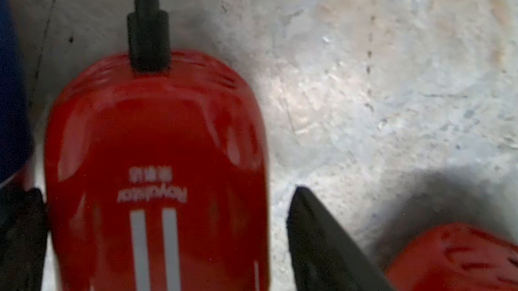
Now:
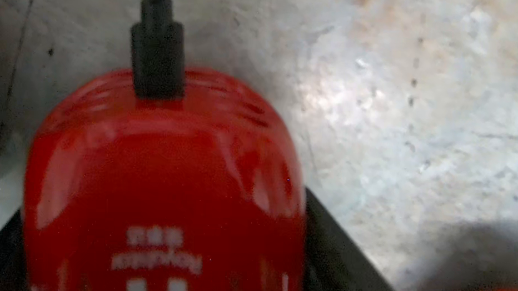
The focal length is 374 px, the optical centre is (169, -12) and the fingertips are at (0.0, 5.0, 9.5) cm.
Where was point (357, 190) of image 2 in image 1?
[328, 146]
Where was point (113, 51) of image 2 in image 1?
[123, 37]
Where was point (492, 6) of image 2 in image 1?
out of view
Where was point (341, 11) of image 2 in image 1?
out of view
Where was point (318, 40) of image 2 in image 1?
[291, 21]
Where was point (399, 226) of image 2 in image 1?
[364, 176]
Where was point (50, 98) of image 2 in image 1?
[69, 77]
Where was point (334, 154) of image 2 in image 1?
[308, 116]
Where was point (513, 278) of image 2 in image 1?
[461, 216]
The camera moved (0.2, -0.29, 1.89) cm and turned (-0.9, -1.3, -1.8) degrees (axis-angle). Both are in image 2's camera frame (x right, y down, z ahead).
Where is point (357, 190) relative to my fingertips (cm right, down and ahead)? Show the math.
Same point in image 1: (328, 146)
Lens distortion: small
Without the rotation = (328, 146) rotated by (0.9, 1.3, 1.8) degrees = (332, 146)
Shift in y = 146 - 190 = -44 px
Pixels from centre = 146 - (-12) = 158 px
Depth = (focal length × move down - pixels from centre × move ahead) / shift = (374 × (-0.29) - 158 × 1.89) / (-44) = (-108.46 - 298.62) / (-44) = -407.08 / (-44) = 9.3 cm
Right of the camera ≈ 4.7 cm
Down from the camera ≈ 4.7 cm
Offset = (right, down, depth) - fingertips = (4.7, 4.7, 9.3) - (0.0, 5.0, 9.5) = (4.7, -0.3, -0.2) cm
Between the fingers? maybe
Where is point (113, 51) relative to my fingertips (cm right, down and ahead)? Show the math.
Same point in image 1: (123, 37)
Lens distortion: small
Without the rotation = (123, 37) rotated by (0.9, 1.3, 1.8) degrees = (130, 30)
Shift in y = 30 - 51 = -21 px
Pixels from centre = 30 - (-12) = 42 px
Depth = (focal length × move down - pixels from centre × move ahead) / shift = (374 × (-0.29) - 42 × 1.89) / (-21) = (-108.46 - 79.38) / (-21) = -187.84 / (-21) = 8.9 cm
Right of the camera = (x - centre x) × depth / focal length = (113 - 169) × 8.9 / 374 = -1.3 cm
Down from the camera = (y - centre y) × depth / focal length = (51 - (-12)) × 8.9 / 374 = 1.5 cm
Offset = (right, down, depth) - fingertips = (-1.3, 1.5, 8.9) - (0.0, 5.0, 9.5) = (-1.3, -3.5, -0.6) cm
Between the fingers? no
